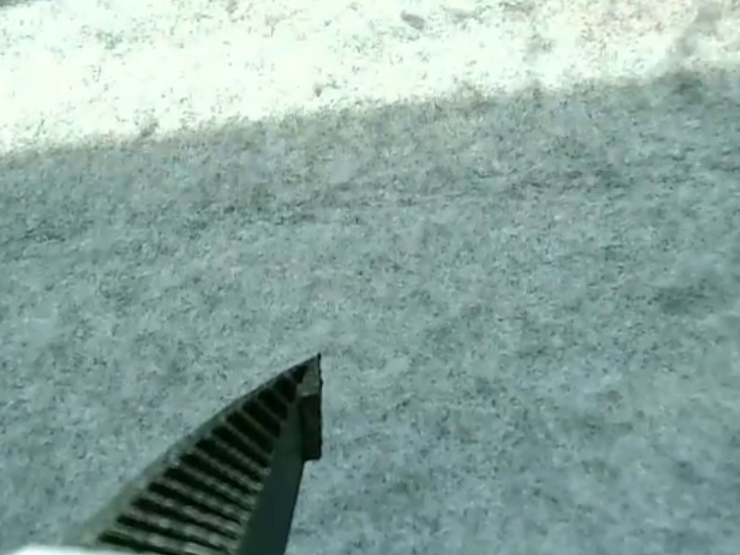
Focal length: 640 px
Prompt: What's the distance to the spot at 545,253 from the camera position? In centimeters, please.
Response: Around 18.1 cm.

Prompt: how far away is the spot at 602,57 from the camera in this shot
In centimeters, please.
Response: I'd estimate 20.4 cm.

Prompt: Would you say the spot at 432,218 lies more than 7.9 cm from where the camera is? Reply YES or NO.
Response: YES

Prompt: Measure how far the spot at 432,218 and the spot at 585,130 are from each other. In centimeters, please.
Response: Just about 5.3 cm.

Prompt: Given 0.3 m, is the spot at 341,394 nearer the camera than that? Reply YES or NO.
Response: YES

